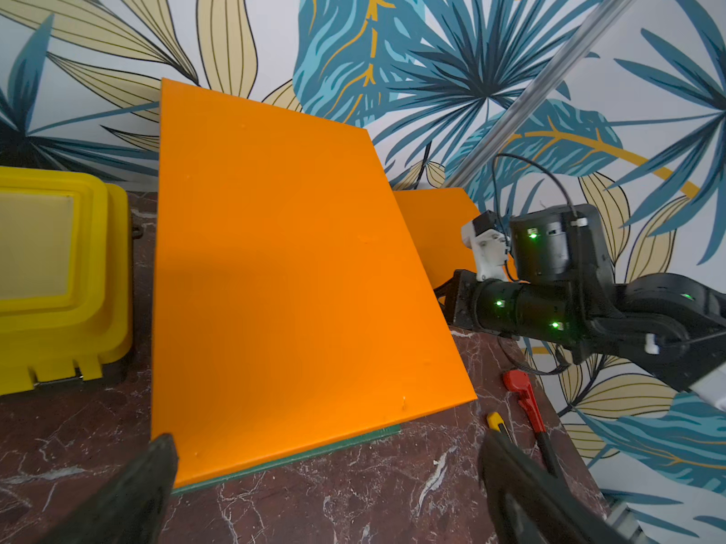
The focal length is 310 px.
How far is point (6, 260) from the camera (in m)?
0.230
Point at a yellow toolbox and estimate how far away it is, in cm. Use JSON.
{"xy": [12, 242], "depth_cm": 23.7}
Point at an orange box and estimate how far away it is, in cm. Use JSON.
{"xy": [306, 352], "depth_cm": 22.7}
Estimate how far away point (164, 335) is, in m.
0.196
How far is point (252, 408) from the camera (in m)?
0.195
